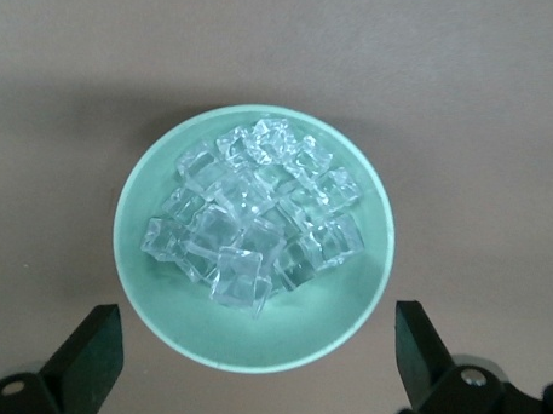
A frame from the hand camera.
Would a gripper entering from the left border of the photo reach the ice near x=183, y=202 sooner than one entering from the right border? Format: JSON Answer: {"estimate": "yes"}
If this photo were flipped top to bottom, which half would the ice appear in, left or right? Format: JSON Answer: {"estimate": "left"}
